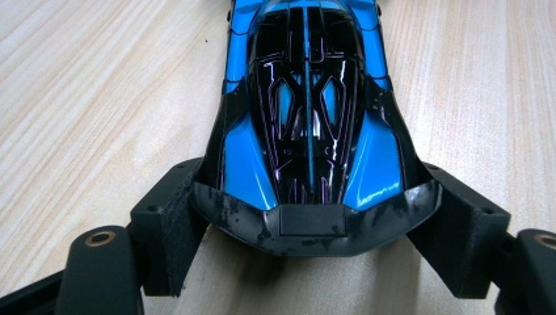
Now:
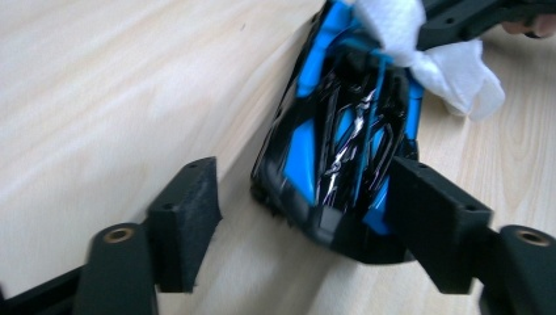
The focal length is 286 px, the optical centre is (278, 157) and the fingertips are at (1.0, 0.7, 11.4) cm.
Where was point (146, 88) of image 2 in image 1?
[126, 142]
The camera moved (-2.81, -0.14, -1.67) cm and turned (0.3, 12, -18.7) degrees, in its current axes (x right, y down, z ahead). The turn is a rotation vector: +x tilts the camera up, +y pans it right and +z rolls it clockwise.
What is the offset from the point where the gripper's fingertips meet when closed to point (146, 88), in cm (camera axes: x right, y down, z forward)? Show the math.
Match in image 1: (126, 142)
Lens distortion: small
Corrected for the turn = (126, 142) rotated by (-0.3, -12, 18.7) degrees = (55, 76)
Shift in x = 55 − 146 = -91 px
Pixels from centre = 55 − 278 = -223 px
Depth = (focal length × move right − pixels from centre × move ahead) / shift = (286 × (-2.81) − (-223) × (-1.67)) / (-91) = (-803.66 − 372.41) / (-91) = -1176.07 / (-91) = 12.9 cm
Right of the camera = (x − centre x) × depth / focal length = (146 − 278) × 12.9 / 286 = -6.0 cm
Down from the camera = (y − centre y) × depth / focal length = (88 − 157) × 12.9 / 286 = -3.1 cm
Offset = (right, down, depth) − fingertips = (-6.0, -3.1, 12.9) − (1.0, 0.7, 11.4) = (-7.0, -3.8, 1.5) cm
Would the fingertips close on that exact spot? no
